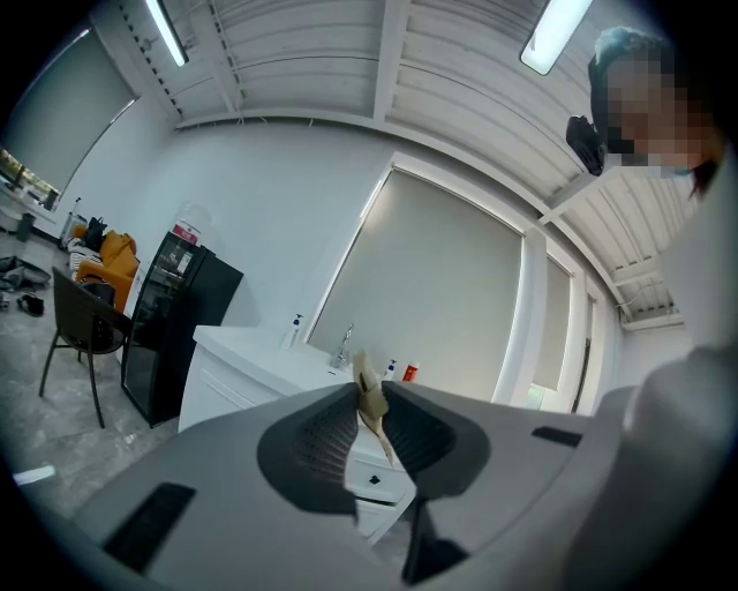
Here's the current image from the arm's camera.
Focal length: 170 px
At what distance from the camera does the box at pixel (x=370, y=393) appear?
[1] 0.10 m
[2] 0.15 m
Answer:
1
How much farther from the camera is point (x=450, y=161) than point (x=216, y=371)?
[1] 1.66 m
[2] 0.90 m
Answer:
2
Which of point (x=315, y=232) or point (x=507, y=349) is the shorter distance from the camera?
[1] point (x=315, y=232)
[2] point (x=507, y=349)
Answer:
1
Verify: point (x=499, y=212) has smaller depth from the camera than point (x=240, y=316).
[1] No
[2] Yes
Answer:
1
